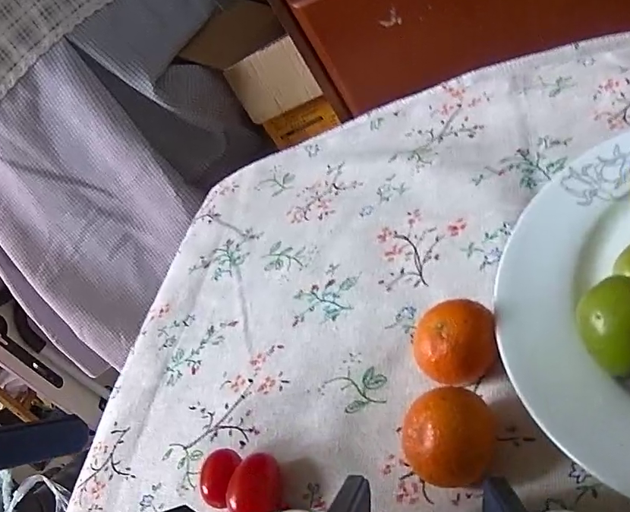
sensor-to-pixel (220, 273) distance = 36.8 centimeters
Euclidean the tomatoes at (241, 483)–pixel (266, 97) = 43.7 centimeters
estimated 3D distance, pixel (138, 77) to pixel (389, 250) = 36.6 centimeters
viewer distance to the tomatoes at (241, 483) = 20.5 centimeters
